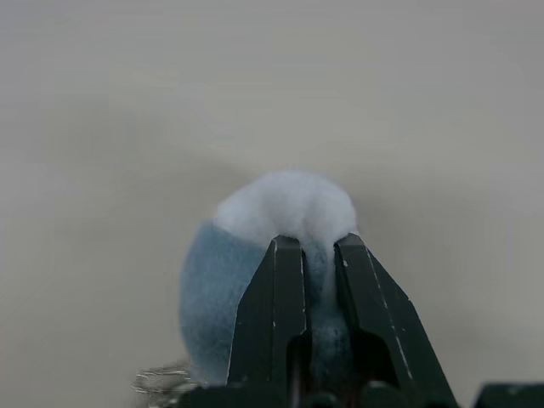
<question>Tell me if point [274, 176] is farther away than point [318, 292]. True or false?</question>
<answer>True</answer>
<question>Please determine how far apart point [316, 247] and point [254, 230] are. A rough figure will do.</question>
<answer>21 mm</answer>
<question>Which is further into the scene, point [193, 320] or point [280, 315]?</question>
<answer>Point [193, 320]</answer>
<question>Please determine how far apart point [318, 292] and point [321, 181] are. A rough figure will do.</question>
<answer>34 mm</answer>
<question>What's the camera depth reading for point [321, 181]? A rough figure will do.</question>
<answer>98 mm</answer>
